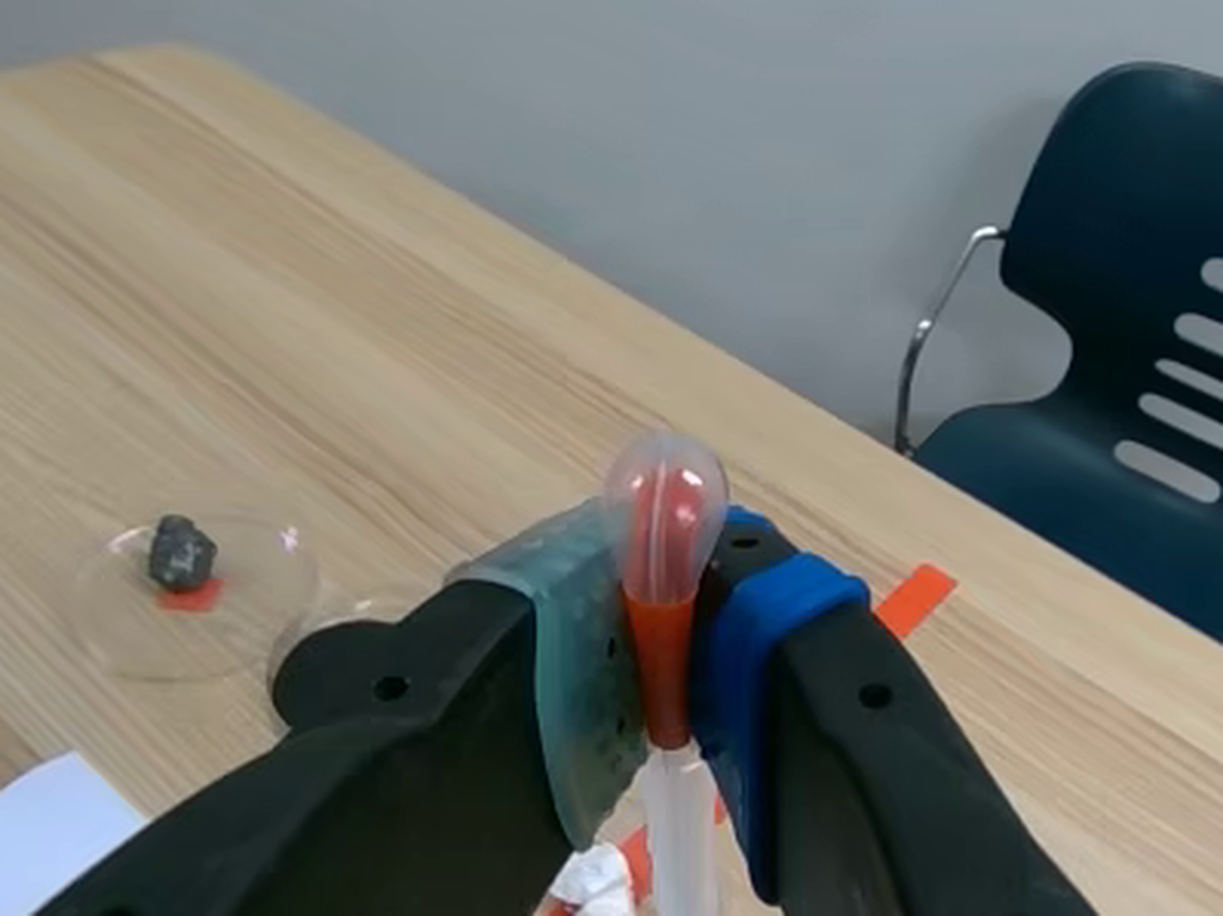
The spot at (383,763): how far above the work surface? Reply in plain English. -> Its height is 0.313 metres.
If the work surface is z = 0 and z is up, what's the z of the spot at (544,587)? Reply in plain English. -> Its height is 0.307 metres.
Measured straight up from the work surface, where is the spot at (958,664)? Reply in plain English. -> Its height is 0.000 metres.
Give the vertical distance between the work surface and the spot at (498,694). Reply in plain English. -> Its height is 0.306 metres.
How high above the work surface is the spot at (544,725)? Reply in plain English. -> Its height is 0.299 metres.
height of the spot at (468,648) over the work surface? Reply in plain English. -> Its height is 0.309 metres.
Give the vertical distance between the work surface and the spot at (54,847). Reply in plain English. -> Its height is 0.000 metres.
